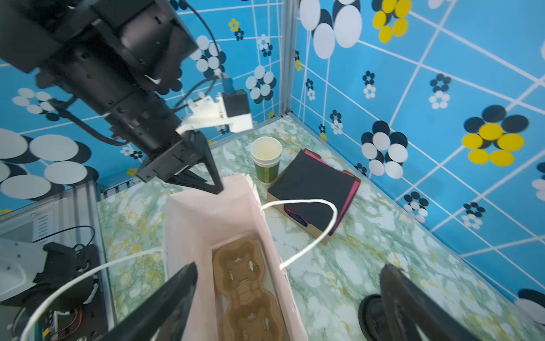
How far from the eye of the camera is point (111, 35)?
0.170 metres

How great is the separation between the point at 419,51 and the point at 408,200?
1.239ft

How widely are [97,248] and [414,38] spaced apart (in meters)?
0.860

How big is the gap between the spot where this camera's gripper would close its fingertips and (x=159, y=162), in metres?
0.196

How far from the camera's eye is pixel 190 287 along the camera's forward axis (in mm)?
93

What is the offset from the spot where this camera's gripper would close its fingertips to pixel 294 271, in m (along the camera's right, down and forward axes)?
(0.027, 0.189, 0.371)

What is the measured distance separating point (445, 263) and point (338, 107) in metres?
0.516

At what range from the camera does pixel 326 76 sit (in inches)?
25.26

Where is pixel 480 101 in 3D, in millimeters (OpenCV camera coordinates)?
(386, -120, 370)

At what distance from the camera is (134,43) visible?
17.7 centimetres

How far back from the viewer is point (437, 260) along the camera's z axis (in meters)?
0.514

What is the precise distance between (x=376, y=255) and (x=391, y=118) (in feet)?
1.139

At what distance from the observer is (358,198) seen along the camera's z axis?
0.615m

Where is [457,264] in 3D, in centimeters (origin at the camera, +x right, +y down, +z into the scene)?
(46.9, 24.6, 51.1)

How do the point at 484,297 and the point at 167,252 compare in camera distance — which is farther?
the point at 484,297

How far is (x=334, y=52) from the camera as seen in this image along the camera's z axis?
23.01 inches

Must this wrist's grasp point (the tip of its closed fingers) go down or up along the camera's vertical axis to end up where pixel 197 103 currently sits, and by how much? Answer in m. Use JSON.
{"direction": "up", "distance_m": 0.125}

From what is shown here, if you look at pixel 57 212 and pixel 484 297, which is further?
pixel 57 212

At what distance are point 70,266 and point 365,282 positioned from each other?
2.081 feet

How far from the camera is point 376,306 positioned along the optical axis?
1.340 ft

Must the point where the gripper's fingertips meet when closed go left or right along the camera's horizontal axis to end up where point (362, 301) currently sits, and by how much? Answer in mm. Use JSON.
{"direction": "right", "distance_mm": 177}

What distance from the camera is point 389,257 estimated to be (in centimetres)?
50.7

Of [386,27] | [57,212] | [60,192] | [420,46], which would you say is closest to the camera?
[420,46]

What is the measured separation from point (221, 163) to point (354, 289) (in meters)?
0.514

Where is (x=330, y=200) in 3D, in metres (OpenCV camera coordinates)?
(0.136, 0.089, 0.545)

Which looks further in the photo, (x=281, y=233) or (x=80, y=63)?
(x=281, y=233)

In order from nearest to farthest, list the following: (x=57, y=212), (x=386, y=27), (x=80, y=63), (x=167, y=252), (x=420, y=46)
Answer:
(x=80, y=63) → (x=167, y=252) → (x=420, y=46) → (x=386, y=27) → (x=57, y=212)
